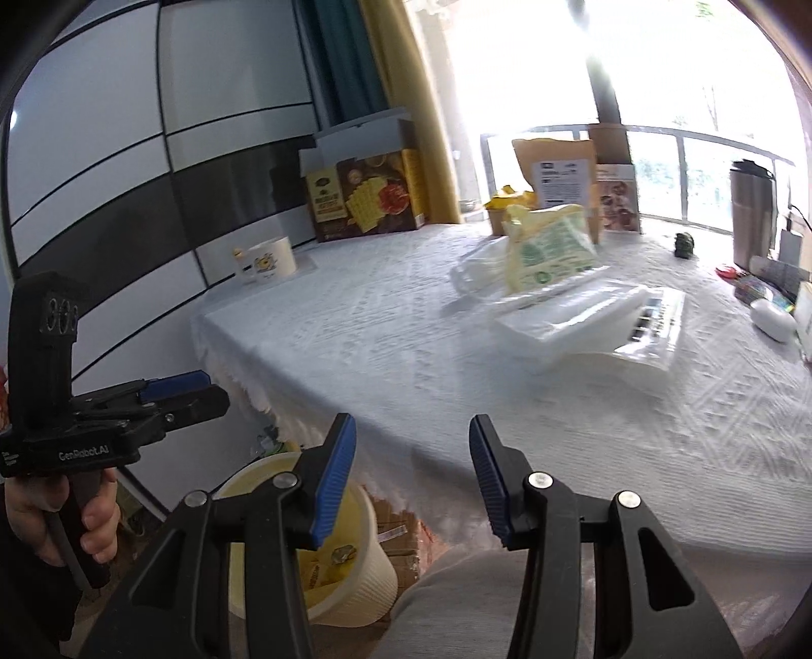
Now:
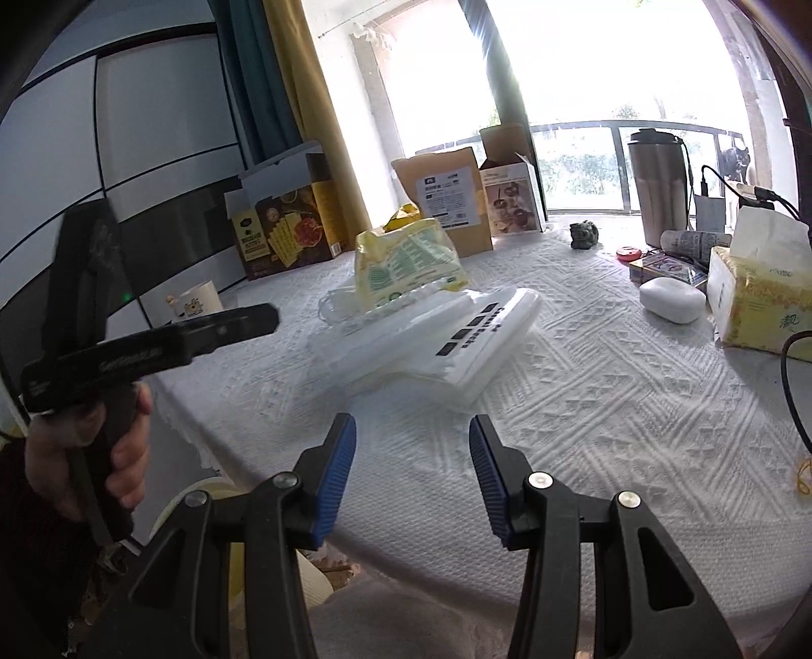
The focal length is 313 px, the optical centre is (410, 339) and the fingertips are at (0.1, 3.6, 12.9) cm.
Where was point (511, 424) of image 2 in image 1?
[696, 408]
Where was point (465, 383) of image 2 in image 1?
[669, 370]
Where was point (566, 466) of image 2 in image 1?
[742, 443]
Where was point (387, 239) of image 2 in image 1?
[539, 217]
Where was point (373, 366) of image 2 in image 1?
[569, 345]
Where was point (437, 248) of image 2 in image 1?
[580, 234]
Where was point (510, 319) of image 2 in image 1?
[678, 316]
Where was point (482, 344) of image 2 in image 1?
[668, 336]
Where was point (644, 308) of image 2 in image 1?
[753, 323]
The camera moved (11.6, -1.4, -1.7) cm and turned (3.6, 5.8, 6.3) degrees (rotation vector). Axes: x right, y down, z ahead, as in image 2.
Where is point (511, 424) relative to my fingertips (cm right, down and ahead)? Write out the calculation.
Match in image 1: (696, 408)
Lens distortion: too large to triangulate
Estimated depth ~ 16.2 cm
Right of the camera ~ 5.6 cm
Down from the camera ~ 4.7 cm
From the fingertips = (right, down, depth) - fingertips = (5.6, 4.7, 16.2) - (0.1, 3.6, 12.9) = (5.5, 1.1, 3.3) cm
If I closed now, would that point be between the fingertips? no
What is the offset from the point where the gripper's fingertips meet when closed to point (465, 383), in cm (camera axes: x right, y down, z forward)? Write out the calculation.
Match in image 1: (669, 370)
Lens distortion: too large to triangulate
Estimated depth ~ 18.0 cm
Right of the camera = (x - centre x) * depth / focal length = (465 - 410) * 18.0 / 313 = 3.2 cm
Down from the camera = (y - centre y) * depth / focal length = (383 - 339) * 18.0 / 313 = 2.5 cm
From the fingertips = (right, down, depth) - fingertips = (3.2, 2.5, 18.0) - (0.1, 3.6, 12.9) = (3.1, -1.1, 5.1) cm
If I closed now, would that point be between the fingertips? no
